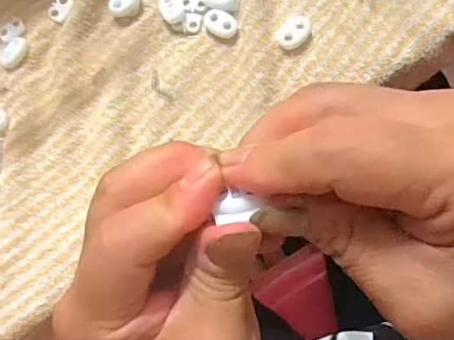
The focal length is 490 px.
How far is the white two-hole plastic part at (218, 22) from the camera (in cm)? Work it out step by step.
Endpoints: (203, 24), (237, 24)
Actual span ≈ 2.2 cm
Apparent span = 237 - 203 = 34 px
Distance = focal length · actual span / apparent span = 490 · 2.2 / 34 = 31.7 cm
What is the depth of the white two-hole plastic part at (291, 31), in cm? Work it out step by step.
Endpoints: (274, 33), (311, 33)
Actual span ≈ 2.3 cm
Apparent span = 311 - 274 = 37 px
Distance = focal length · actual span / apparent span = 490 · 2.3 / 37 = 30.5 cm
